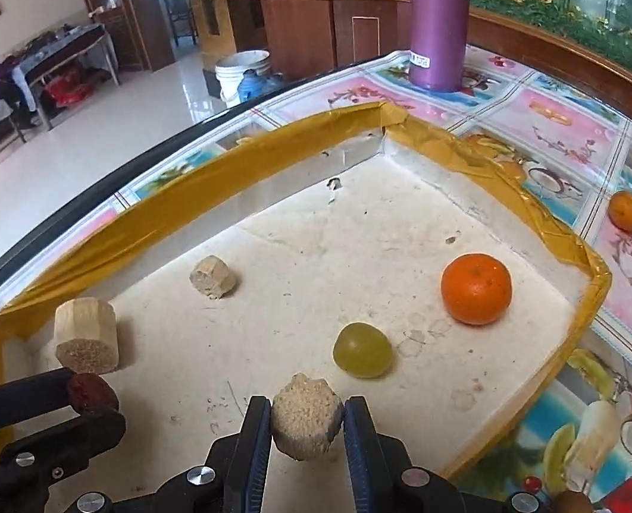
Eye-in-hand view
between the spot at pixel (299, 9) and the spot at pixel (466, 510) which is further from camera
The spot at pixel (299, 9) sits farther back.
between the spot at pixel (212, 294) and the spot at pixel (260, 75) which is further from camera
The spot at pixel (260, 75) sits farther back.
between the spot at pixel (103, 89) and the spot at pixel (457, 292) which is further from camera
The spot at pixel (103, 89) sits farther back.
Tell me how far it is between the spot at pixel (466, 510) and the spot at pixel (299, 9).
Around 1598 mm.
